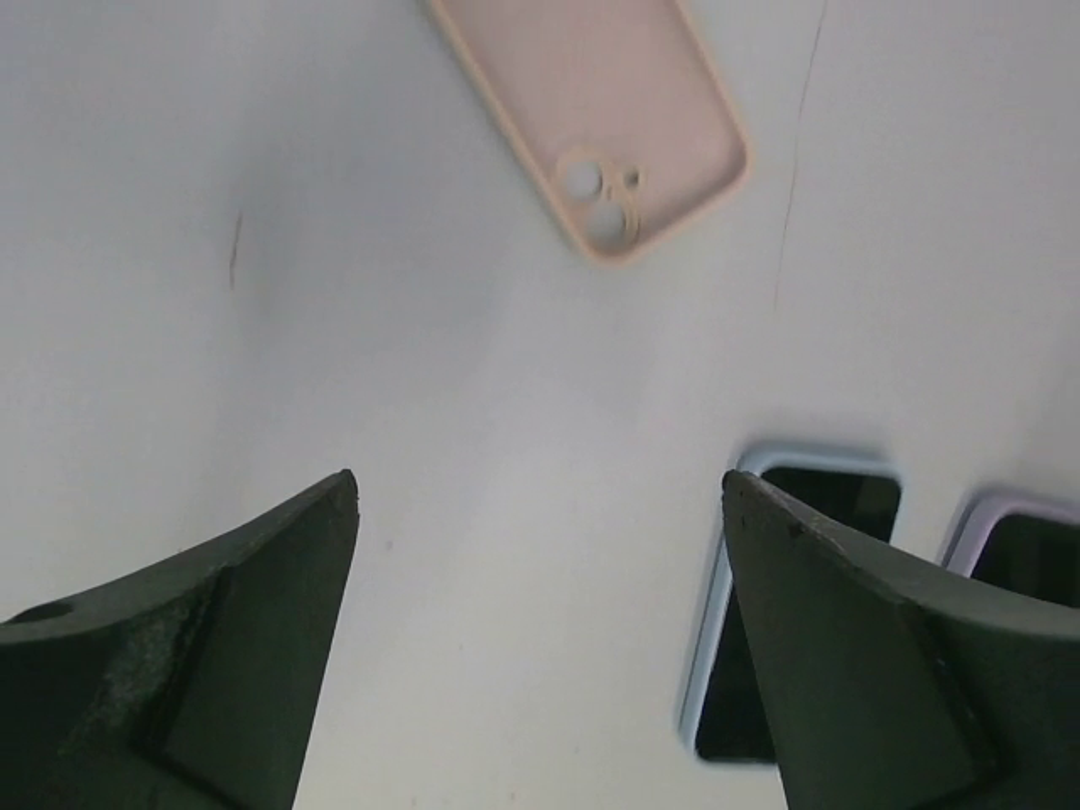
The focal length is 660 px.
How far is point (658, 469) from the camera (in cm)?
27.4
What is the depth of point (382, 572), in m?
0.27
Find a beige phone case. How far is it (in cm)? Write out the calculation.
Position in the image: (604, 97)
Endpoints: (510, 140), (693, 31)
Span in pixels = sqrt((693 - 510)^2 + (140 - 31)^2) = 213 px
Actual span: about 7.8 cm
Distance from the camera = focal length * actual span / span in pixels = 660 * 7.8 / 213 = 24.2 cm
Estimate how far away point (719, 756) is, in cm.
29.8
